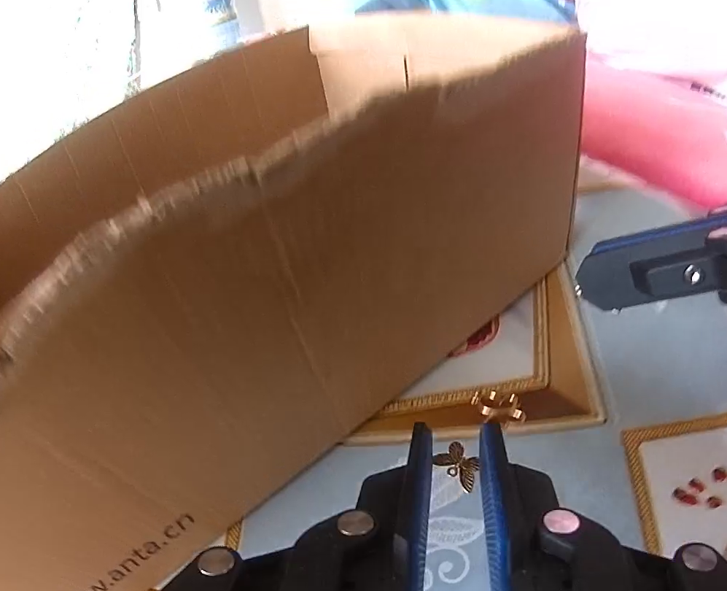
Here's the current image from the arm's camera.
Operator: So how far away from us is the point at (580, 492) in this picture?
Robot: Approximately 13 cm.
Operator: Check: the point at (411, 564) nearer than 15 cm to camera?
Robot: yes
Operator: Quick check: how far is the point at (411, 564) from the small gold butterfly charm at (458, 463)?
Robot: My estimate is 8 cm.
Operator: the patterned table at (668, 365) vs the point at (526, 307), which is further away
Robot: The point at (526, 307) is more distant.
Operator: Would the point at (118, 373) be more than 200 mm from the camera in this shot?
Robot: no
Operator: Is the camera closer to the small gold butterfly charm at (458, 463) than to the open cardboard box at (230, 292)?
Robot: no
